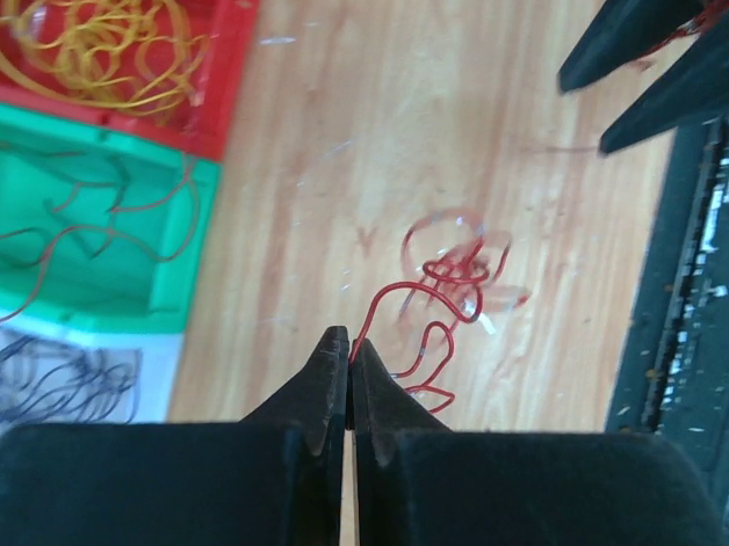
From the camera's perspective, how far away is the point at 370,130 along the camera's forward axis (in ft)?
1.203

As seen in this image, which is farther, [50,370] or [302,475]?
[50,370]

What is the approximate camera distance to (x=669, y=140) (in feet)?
1.193

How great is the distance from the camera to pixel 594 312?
14.67 inches

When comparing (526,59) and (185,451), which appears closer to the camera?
(185,451)

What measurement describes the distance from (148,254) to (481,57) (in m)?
0.284

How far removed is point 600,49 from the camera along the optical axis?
0.156 metres

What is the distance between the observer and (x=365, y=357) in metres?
0.119

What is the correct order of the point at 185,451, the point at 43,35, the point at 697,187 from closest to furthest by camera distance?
the point at 185,451
the point at 43,35
the point at 697,187

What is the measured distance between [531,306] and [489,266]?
0.142ft

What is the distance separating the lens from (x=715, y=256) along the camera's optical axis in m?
0.369

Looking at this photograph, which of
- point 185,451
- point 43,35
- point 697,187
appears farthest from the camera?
point 697,187

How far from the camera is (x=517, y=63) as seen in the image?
36.2 centimetres

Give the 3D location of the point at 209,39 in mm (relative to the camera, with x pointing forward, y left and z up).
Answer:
(319, 100, 149)

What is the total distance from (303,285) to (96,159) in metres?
0.179

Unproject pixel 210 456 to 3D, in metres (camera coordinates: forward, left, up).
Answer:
(0.033, 0.010, -0.012)

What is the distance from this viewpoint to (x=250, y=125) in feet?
1.206

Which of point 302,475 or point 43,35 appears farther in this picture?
point 43,35

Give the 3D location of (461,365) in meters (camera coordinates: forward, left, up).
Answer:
(0.377, -0.072, -0.070)

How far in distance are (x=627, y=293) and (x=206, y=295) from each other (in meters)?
0.313

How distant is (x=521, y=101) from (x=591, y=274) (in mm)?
136

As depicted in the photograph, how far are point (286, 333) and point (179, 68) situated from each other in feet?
0.678

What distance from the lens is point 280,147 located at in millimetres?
368
